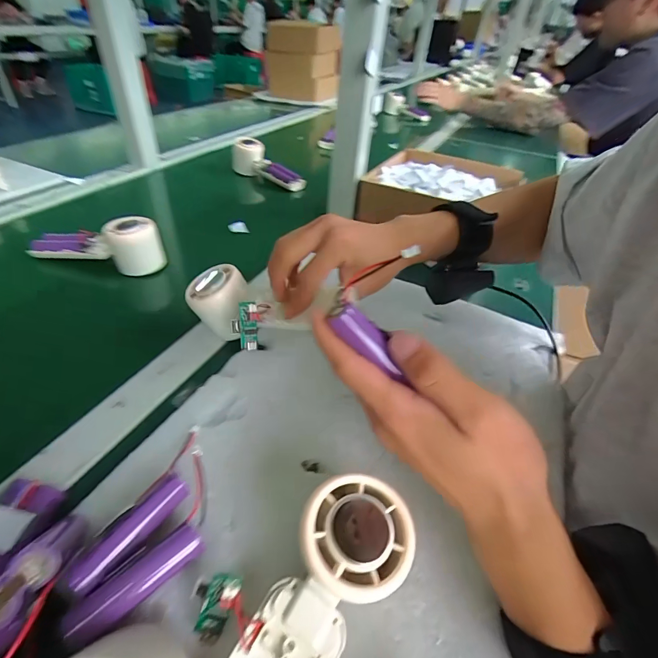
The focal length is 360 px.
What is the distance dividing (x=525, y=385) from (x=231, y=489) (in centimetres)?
26.9

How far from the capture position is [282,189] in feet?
2.223

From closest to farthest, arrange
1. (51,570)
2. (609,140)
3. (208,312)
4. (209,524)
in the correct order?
(51,570), (209,524), (208,312), (609,140)

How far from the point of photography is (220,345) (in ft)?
1.146

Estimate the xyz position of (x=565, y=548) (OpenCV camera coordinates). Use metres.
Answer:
(0.107, 0.101, 0.170)

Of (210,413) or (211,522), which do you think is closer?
(211,522)

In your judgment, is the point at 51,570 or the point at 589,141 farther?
the point at 589,141

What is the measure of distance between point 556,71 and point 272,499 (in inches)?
112.54

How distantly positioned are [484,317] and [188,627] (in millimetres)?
377

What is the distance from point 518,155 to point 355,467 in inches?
43.23

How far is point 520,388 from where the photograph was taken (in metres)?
0.335

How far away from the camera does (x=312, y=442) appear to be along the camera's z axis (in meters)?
0.275

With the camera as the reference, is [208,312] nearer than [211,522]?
No

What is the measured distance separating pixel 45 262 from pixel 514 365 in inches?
22.19

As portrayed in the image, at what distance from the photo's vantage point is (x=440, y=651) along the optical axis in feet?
0.625

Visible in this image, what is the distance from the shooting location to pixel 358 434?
27.7cm

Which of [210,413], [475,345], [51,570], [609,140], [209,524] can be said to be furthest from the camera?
[609,140]

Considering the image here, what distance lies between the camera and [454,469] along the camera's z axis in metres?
0.176

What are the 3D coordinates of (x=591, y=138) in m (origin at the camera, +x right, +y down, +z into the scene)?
(0.799, -0.582, 1.157)

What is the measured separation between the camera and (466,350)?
1.205ft

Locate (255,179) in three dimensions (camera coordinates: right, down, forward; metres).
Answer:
(-0.149, -0.296, 0.715)

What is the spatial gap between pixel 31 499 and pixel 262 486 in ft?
0.477

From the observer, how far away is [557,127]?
1.173 metres
